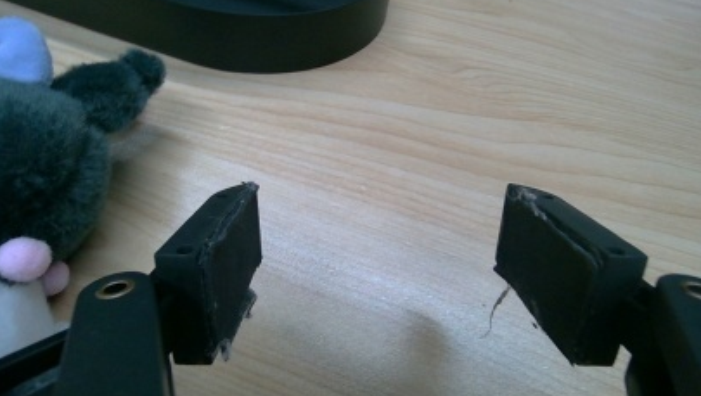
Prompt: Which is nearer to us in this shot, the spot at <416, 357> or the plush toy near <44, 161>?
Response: Looks like the plush toy near <44, 161>.

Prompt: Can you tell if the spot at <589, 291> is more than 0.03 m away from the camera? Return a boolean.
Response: True

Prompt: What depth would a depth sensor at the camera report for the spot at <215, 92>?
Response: Maybe 0.170 m.

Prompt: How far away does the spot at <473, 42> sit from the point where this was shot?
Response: I'd say 0.219 m.

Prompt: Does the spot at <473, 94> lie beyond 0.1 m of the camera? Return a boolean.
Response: True

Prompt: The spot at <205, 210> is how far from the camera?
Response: The camera is 0.081 m from the spot at <205, 210>.

